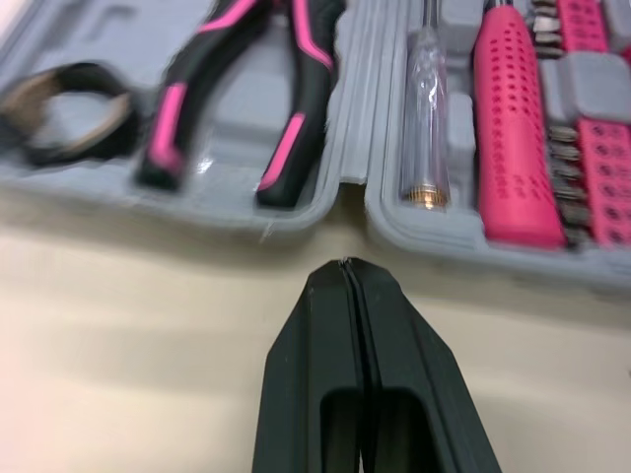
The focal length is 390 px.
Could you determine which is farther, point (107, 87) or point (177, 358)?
point (107, 87)

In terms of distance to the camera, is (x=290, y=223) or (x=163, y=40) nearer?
(x=290, y=223)

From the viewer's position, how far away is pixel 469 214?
0.342ft

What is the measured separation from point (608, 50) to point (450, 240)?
0.107 m

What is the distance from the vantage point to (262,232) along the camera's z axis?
0.104 meters

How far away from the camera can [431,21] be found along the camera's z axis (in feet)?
0.453

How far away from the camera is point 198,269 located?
11.1 cm

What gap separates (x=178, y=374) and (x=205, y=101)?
83mm

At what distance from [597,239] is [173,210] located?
0.118 m

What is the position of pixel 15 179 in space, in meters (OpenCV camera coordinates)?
(-0.086, -0.016, 0.109)

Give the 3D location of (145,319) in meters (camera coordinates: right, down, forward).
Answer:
(-0.047, 0.023, 0.107)

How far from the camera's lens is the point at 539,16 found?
146 millimetres

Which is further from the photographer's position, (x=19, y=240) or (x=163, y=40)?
(x=163, y=40)

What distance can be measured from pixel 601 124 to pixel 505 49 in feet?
0.133

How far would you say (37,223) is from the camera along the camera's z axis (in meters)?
0.117

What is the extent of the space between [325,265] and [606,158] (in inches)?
3.71

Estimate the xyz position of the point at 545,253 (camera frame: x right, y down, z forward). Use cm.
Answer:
(6.0, 0.4, 10.0)

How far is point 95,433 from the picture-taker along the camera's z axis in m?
0.095

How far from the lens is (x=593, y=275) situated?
0.097m

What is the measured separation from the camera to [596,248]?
105 mm
